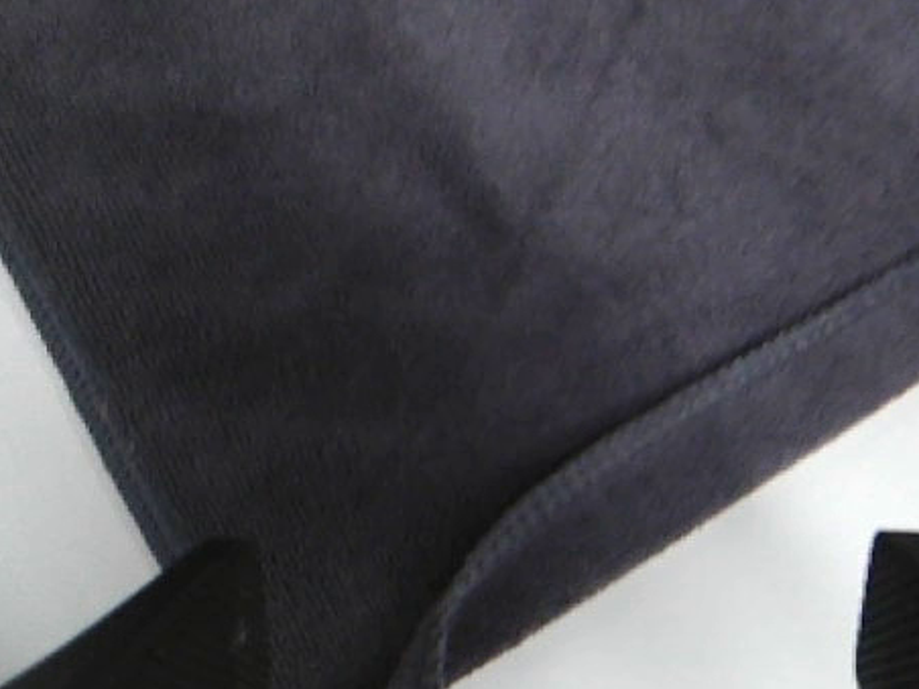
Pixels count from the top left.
**For alignment with the dark charcoal towel @ [450, 240], what lateral step should the arm take? (Unit: centimetres) Roughly is fine.**
2 left

**what's the forward distance to the dark charcoal towel @ [450, 240] from the fingertips along the gripper's axis
(Unit: centimetres) Roughly is fine. Leave out the unit.**
8

**Up or down, going by the wrist camera, to point the end effector at the dark charcoal towel @ [450, 240]?**
up

